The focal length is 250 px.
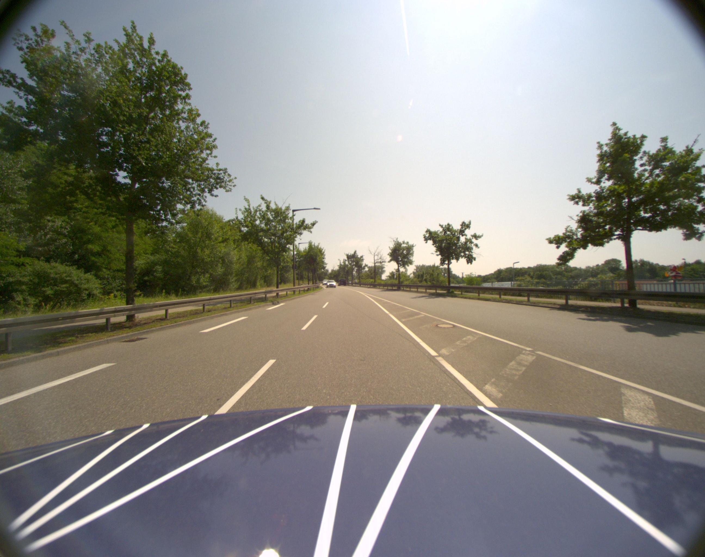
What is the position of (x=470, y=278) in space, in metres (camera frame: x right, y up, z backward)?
(11.51, 0.30, -24.40)

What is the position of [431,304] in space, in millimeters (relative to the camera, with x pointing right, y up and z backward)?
(4636, -1387, -14818)

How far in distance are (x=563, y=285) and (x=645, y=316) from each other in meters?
7.88

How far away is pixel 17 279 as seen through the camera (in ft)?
35.5

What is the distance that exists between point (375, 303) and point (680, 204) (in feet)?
43.0

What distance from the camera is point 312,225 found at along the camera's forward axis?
18.6 m

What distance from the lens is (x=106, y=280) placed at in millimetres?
16190

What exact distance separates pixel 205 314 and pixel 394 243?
25327mm

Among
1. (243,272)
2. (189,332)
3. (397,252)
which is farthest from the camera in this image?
(397,252)

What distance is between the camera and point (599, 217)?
31.1 ft

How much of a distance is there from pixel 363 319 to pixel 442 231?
48.7 ft

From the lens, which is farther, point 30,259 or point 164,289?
point 164,289

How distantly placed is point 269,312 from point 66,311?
8.41 metres

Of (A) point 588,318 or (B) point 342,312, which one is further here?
(B) point 342,312

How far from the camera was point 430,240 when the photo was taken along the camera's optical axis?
21.1 meters

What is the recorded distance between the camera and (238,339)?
7.34 metres

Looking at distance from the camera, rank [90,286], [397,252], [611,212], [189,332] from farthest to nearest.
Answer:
[397,252] > [90,286] > [611,212] > [189,332]

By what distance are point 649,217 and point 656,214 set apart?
29 cm

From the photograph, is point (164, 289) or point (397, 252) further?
point (397, 252)

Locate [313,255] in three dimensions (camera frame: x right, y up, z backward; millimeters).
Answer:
(-5159, 3215, -31437)

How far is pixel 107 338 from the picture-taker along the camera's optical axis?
23.8 ft

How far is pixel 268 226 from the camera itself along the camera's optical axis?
64.5 feet

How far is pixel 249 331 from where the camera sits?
8548 mm
